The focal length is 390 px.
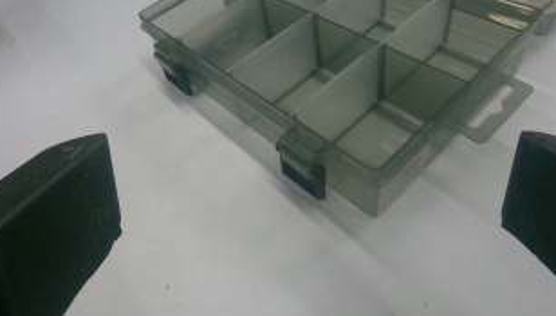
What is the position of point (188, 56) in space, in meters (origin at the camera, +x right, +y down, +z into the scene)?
(-0.050, -0.057, 0.222)

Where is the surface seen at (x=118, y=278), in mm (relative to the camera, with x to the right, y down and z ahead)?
(-76, 57, 186)

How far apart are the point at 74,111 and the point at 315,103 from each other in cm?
18.0

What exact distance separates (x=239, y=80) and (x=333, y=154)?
75 millimetres

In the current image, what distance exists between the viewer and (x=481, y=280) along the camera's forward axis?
0.515 ft

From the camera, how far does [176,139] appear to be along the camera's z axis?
0.771ft

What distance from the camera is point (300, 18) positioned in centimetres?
23.2

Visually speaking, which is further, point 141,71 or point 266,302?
point 141,71

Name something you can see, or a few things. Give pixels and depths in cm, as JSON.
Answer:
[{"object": "cells", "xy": [325, 53], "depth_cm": 23.6}]

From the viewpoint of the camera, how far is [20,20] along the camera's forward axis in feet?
1.211

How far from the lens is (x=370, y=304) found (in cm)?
15.9

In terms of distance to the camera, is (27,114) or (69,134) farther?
(27,114)

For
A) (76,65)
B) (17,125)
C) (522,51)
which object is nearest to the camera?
(522,51)

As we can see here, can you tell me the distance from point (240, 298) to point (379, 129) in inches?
4.44

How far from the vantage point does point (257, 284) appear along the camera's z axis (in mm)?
172

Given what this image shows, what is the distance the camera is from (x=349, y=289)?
0.164 meters

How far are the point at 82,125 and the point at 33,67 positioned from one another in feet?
0.327

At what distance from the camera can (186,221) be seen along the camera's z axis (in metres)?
0.199
